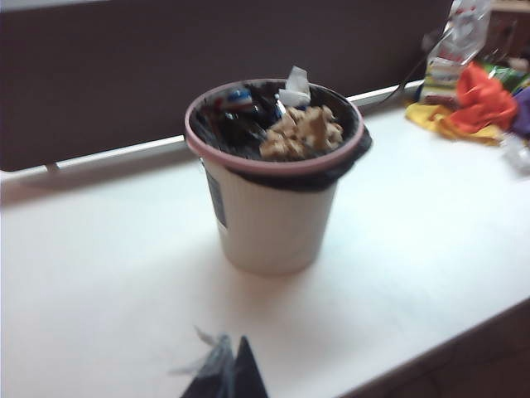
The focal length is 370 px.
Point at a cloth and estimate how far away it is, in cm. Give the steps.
Location: (433, 118)
Edges: (407, 108), (498, 142)
Size in pixels = √((498 - 407)² + (142 - 108)²) = 97 px
Real size ≈ 24.8 cm
Depth = focal length × real size / size in pixels = 370 × 24.8 / 97 = 94.6 cm
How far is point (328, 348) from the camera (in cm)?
55.3
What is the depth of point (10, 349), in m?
0.545
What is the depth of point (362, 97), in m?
1.142
